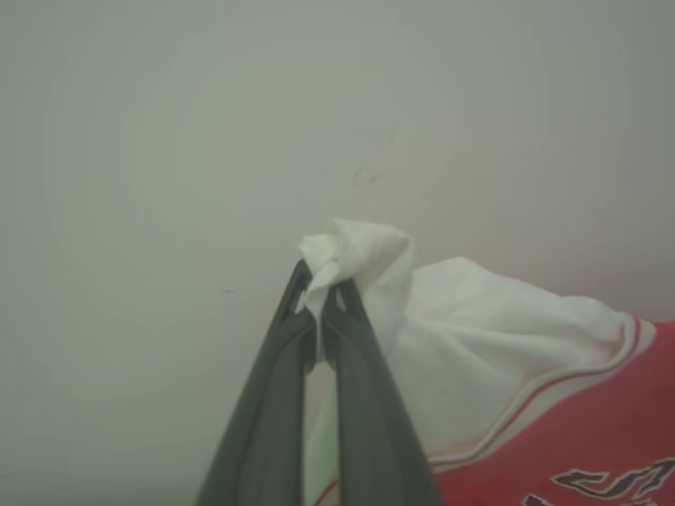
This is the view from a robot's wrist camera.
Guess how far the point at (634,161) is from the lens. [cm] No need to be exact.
26 centimetres.
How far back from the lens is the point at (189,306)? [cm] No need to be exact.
32 centimetres.
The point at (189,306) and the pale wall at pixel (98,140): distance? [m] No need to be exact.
0.16 metres.
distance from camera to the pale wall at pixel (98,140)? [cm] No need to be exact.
26 centimetres.
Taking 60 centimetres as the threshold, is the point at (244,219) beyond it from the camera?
No.
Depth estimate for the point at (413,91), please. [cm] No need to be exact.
25 centimetres.
